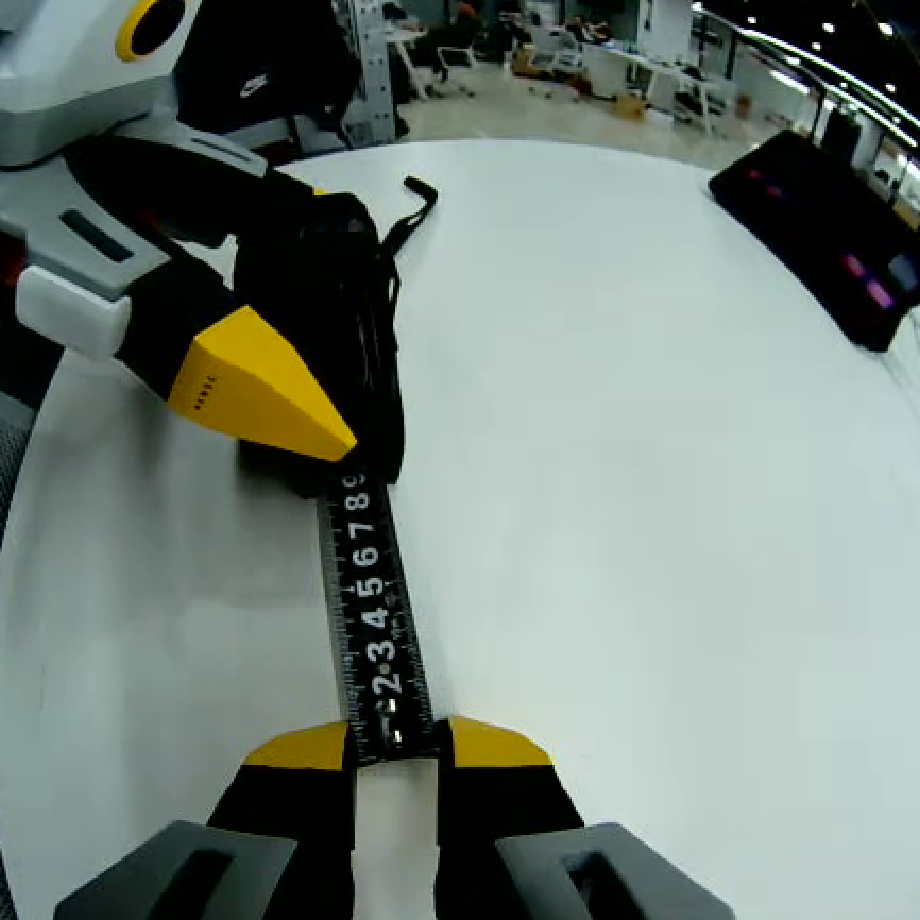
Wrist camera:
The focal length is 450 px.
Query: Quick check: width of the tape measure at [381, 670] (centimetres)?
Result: 2.2 centimetres
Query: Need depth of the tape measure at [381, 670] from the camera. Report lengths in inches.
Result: 4.5 inches
